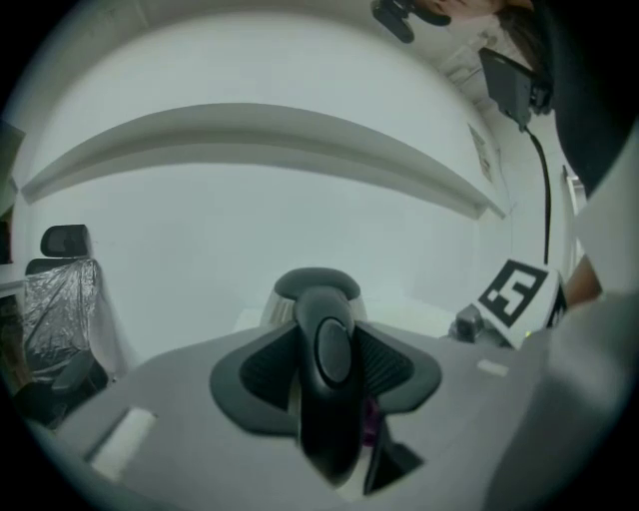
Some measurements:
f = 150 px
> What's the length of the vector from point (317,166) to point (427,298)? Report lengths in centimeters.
91.5 centimeters
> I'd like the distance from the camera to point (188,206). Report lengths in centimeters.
42.2 centimeters
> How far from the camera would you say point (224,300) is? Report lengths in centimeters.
49.2 centimeters
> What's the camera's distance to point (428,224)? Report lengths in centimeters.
69.3 centimeters
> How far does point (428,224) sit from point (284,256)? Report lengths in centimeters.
74.4 centimeters
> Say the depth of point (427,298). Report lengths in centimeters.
75.9 centimeters
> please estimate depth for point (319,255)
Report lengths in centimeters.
56.4 centimeters
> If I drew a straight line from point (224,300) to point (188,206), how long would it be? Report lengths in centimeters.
37.3 centimeters
